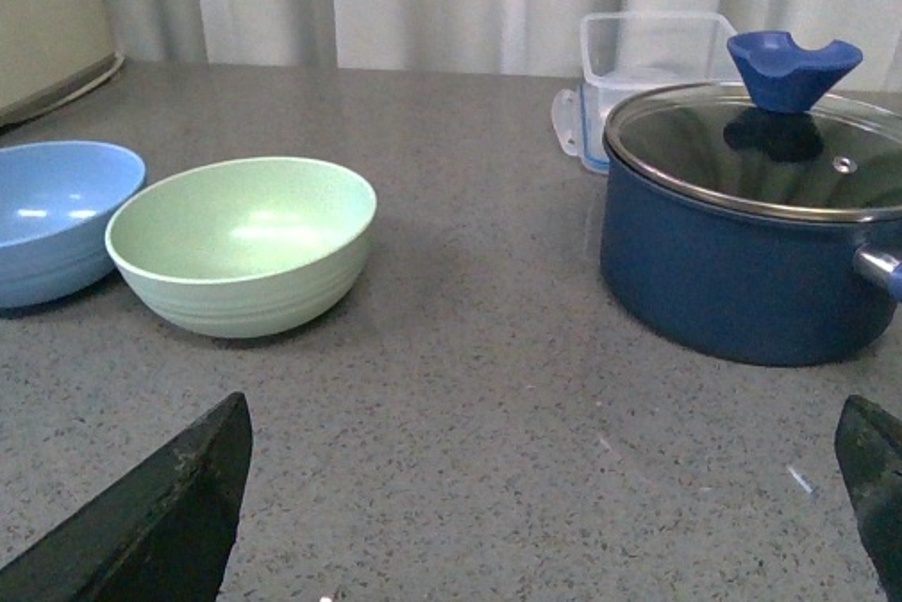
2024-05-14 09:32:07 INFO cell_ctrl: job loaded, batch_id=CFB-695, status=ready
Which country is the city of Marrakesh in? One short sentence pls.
Marrakesh is in Morocco.
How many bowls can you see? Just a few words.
Two bowls
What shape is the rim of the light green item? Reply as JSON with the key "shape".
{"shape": "round"}
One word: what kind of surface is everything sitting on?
Countertop
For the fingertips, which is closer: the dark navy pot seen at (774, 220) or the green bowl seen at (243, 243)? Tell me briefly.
It would be the dark navy pot.
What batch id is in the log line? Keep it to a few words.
Batch CFB-695
